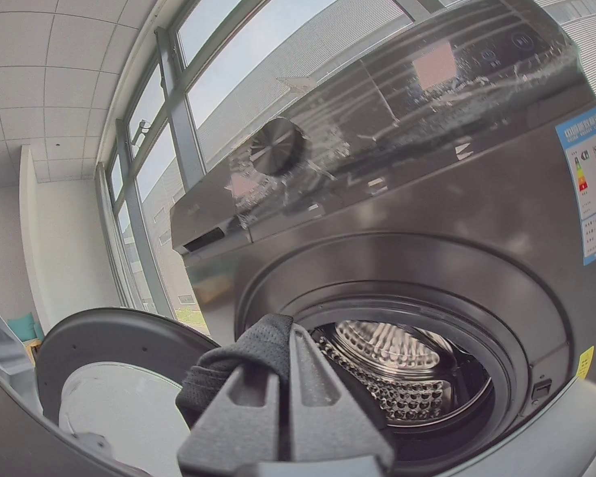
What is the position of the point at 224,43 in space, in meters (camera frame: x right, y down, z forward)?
(-0.460, -1.262, 0.970)

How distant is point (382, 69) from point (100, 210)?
4191 millimetres

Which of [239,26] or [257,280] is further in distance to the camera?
[239,26]

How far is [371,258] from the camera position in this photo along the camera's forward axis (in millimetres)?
188

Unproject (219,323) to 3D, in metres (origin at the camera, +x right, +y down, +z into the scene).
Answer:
(-0.136, 0.153, 0.348)

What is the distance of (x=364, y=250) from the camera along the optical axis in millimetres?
188

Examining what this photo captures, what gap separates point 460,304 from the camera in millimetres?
157

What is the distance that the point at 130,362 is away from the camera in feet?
0.785

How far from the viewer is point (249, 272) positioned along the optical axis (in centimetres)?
27.0

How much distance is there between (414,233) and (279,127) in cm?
15.4

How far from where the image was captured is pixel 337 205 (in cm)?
18.4

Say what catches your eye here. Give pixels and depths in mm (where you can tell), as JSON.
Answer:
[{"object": "label", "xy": [594, 179]}, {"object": "round dial", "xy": [277, 146], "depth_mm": 187}]

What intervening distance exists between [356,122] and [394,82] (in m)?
0.047

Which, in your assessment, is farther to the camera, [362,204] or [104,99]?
[104,99]

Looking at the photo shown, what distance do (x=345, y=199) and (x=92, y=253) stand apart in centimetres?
404.9

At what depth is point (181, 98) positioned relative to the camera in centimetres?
123.6

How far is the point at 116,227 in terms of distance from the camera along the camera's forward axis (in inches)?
106.31
